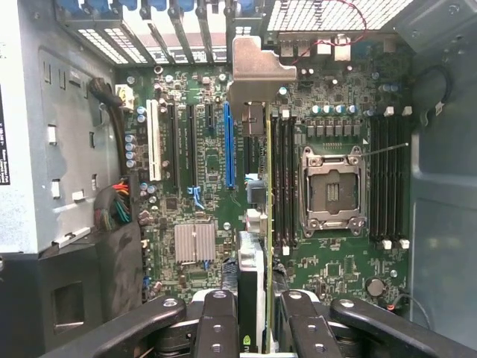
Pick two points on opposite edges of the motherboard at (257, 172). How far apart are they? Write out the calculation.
Actual span: about 30.7 cm
Endpoints: (137, 171), (408, 174)
Span in the image = sqrt((408 - 137)^2 + (174 - 171)^2) = 271 px
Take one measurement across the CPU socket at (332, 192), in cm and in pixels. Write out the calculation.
Actual span: about 8.4 cm
Endpoints: (332, 155), (333, 229)
Span in the image = sqrt((333 - 332)^2 + (229 - 155)^2) = 74 px
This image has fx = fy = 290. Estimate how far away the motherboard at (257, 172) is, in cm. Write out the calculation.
Distance = focal length * actual span / span in the image = 290 * 30.7 / 271 = 32.9 cm
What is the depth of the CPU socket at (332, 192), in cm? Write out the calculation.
Distance = focal length * actual span / span in the image = 290 * 8.4 / 74 = 32.9 cm
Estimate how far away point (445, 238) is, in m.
0.28
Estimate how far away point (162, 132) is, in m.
0.32
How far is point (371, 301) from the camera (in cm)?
34.6
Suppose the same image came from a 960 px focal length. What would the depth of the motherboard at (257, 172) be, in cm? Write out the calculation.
Distance = focal length * actual span / span in the image = 960 * 30.7 / 271 = 108.8 cm
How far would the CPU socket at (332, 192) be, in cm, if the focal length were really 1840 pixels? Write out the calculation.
Distance = focal length * actual span / span in the image = 1840 * 8.4 / 74 = 208.9 cm
